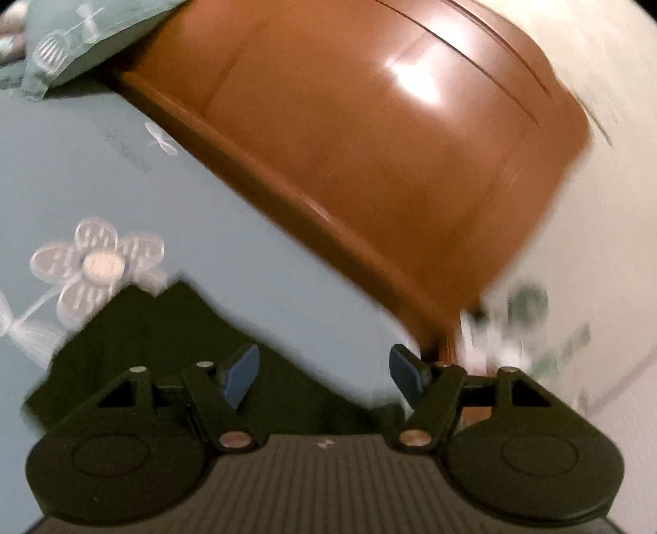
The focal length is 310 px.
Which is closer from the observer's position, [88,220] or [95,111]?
[88,220]

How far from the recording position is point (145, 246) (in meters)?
0.31

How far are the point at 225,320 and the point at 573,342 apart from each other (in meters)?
0.80

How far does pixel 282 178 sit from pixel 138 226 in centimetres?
24.8

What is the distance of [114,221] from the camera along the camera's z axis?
0.30 metres

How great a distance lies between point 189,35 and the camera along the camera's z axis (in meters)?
0.42

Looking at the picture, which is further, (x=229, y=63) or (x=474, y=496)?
(x=229, y=63)

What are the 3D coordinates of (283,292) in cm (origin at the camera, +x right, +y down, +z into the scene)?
(-5.6, 1.9, 41.2)

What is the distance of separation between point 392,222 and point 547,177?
30.8cm

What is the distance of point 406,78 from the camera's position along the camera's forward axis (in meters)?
0.41

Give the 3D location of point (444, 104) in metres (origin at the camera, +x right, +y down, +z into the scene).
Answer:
(0.193, -0.281, 0.411)

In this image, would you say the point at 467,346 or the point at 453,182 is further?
the point at 467,346

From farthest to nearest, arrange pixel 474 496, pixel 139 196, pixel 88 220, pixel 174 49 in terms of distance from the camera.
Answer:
pixel 174 49, pixel 139 196, pixel 88 220, pixel 474 496

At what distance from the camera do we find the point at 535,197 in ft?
1.40

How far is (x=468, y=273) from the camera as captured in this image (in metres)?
0.48

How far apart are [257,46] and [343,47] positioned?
0.15m

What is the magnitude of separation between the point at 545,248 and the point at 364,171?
1.579ft

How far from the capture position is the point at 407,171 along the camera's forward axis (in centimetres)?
44.9

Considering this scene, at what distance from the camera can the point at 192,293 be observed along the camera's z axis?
304 mm

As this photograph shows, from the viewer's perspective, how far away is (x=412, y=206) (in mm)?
463

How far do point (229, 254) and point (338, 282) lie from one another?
0.19 metres

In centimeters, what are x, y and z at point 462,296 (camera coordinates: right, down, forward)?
(23.9, 3.2, 49.5)

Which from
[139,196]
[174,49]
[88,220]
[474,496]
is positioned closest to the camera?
[474,496]
